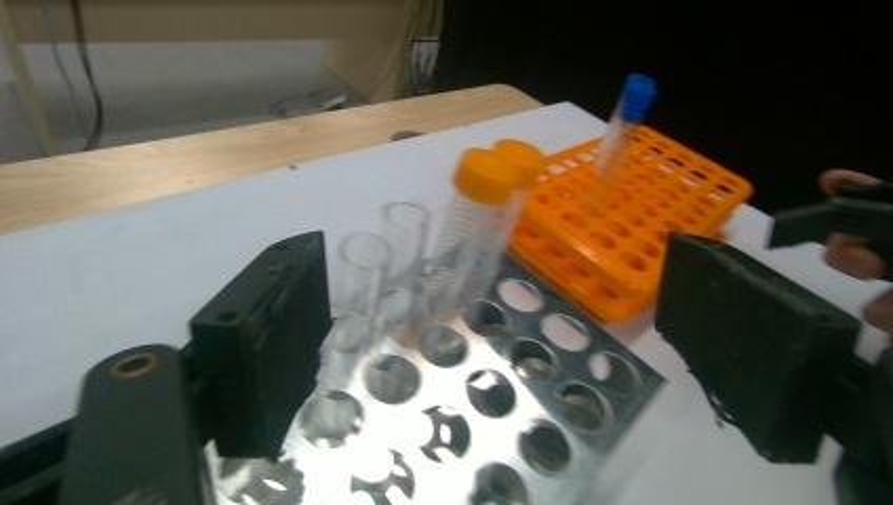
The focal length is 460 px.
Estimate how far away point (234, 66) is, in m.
2.005
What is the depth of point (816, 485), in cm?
24.5
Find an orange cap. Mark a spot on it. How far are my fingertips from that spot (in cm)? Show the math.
Where the fingertips would meet: pixel (486, 260), depth ≈ 11.2 cm
Orange cap: pixel (485, 179), depth ≈ 15.1 cm
Forward = object depth - fingertip depth = 15.1 - 11.2 = 3.9 cm
Right of the fingertips ≈ 0.3 cm
Down from the fingertips ≈ -2.6 cm
Straight-line distance = sqrt(forward^2 + right^2 + down^2) = sqrt(3.9^2 + 0.3^2 + (-2.6)^2) = 4.7 cm
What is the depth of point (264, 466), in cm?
11.9
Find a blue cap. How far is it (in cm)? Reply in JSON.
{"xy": [641, 89], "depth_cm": 26.7}
